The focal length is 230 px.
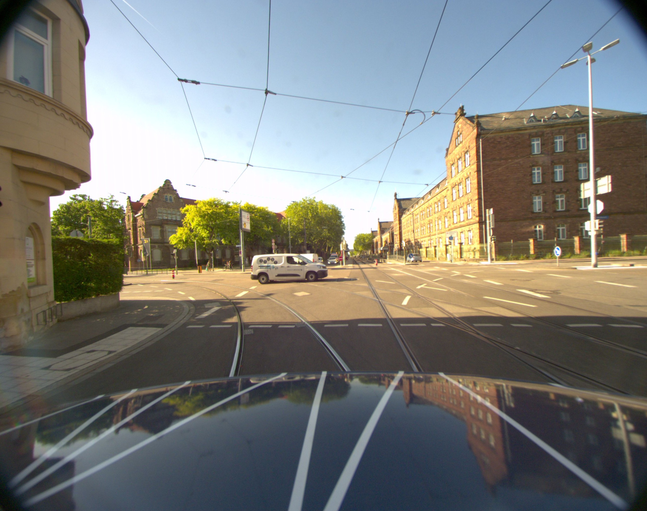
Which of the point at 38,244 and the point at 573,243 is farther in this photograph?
the point at 573,243

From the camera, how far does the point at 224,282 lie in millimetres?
16993

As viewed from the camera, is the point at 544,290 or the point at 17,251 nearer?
the point at 17,251

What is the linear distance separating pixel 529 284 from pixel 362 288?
750 cm

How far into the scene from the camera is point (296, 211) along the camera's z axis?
5469cm

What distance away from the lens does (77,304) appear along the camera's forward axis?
266 inches

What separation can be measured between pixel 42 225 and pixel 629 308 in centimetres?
1531

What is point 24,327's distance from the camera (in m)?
4.65

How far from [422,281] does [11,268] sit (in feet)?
45.9

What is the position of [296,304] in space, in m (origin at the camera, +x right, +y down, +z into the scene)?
(-1.02, 1.66, 8.05)

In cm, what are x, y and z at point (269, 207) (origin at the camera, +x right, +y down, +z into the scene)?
(-1190, -1079, 4861)

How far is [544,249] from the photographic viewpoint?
29.7 m

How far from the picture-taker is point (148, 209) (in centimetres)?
4917

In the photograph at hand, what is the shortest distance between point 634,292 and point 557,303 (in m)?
4.37

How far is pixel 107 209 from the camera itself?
46892mm

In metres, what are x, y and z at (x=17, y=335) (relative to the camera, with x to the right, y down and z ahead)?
(-5.93, 1.50, 4.38)

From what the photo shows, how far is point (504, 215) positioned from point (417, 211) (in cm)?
3332

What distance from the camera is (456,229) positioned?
37.4m

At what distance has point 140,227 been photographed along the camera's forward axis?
50479mm

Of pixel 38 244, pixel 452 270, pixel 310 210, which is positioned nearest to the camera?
pixel 38 244

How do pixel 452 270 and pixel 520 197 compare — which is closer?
pixel 452 270

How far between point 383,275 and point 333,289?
22.9ft

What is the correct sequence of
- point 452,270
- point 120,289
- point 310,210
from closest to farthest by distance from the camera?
point 120,289 → point 452,270 → point 310,210
